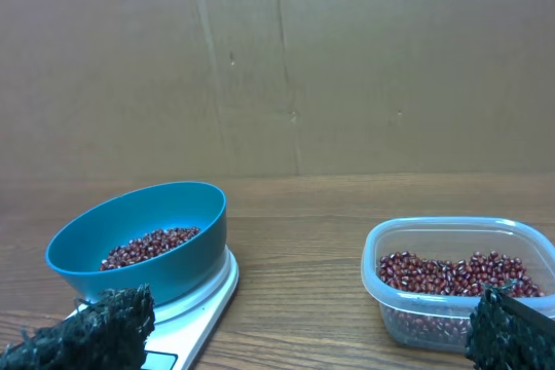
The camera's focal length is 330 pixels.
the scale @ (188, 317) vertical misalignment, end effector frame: down: 17 centimetres
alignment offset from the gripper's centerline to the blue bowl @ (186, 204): left: 16 centimetres and down: 12 centimetres
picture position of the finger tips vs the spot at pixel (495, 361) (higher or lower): higher
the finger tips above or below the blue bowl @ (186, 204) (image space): below
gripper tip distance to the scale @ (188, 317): 27 centimetres
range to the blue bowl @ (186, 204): 41 centimetres
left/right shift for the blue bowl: left: 16 centimetres
